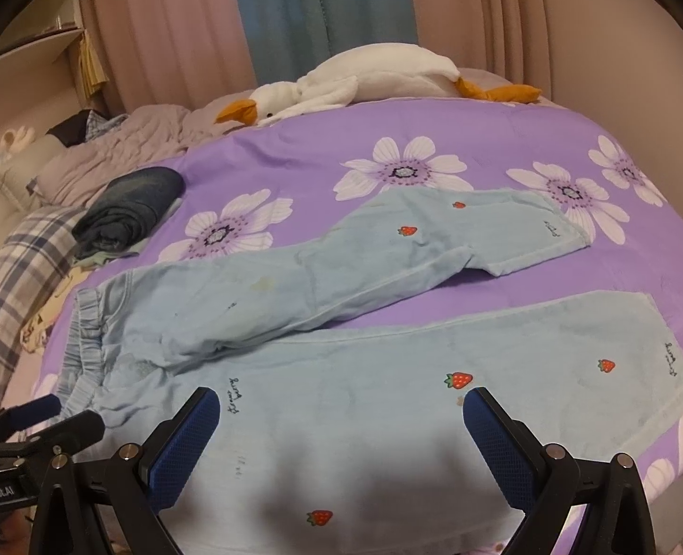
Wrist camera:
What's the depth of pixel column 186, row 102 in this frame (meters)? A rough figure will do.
1.15 m
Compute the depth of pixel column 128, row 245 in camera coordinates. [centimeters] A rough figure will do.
45 cm
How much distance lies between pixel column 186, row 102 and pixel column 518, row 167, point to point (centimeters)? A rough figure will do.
150 cm
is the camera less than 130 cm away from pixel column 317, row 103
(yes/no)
yes
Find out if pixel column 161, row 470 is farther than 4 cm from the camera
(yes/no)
yes
